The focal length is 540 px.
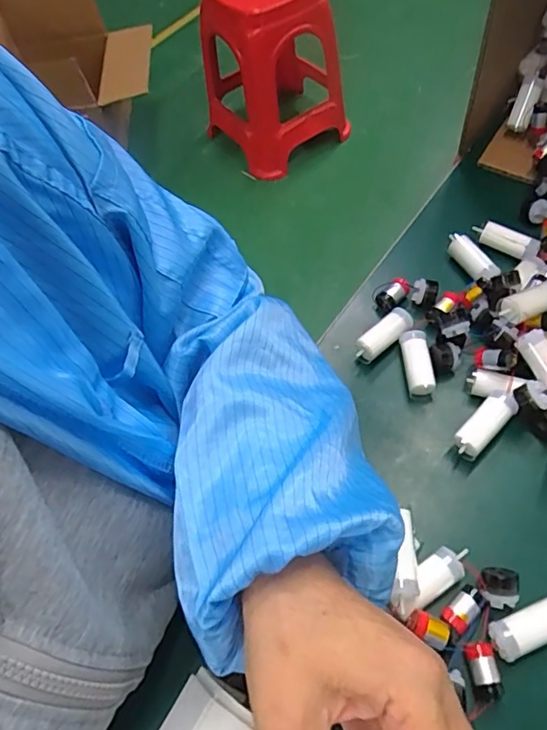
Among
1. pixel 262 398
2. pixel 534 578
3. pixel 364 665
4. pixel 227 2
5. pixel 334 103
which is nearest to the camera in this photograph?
pixel 364 665

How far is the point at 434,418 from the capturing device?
40.2cm

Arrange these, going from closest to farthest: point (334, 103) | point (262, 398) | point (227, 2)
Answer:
point (262, 398) → point (227, 2) → point (334, 103)

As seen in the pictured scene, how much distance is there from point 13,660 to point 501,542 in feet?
0.930

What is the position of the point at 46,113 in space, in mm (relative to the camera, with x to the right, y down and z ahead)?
(-100, -112, 239)

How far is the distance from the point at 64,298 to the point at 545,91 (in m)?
0.489

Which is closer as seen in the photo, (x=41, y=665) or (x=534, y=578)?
(x=41, y=665)

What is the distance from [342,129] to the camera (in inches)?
63.84

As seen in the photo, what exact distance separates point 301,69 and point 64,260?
1694 mm

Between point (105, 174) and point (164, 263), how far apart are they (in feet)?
0.190

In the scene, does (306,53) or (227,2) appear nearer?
(227,2)

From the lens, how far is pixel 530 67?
511 millimetres

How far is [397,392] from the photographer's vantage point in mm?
413

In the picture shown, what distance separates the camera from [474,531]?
363mm

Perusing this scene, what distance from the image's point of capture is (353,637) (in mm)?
212

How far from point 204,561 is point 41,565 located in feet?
0.219

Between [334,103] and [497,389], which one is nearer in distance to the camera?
[497,389]

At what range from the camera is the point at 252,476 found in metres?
0.273

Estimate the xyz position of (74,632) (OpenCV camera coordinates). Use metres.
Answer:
(-0.081, 0.108, 0.231)

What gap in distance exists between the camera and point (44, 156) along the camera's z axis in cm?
22.8

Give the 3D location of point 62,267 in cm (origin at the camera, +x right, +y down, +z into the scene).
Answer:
(-9.1, -4.2, 23.6)

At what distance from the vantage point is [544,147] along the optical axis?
1.556ft

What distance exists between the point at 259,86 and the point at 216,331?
1.313 metres
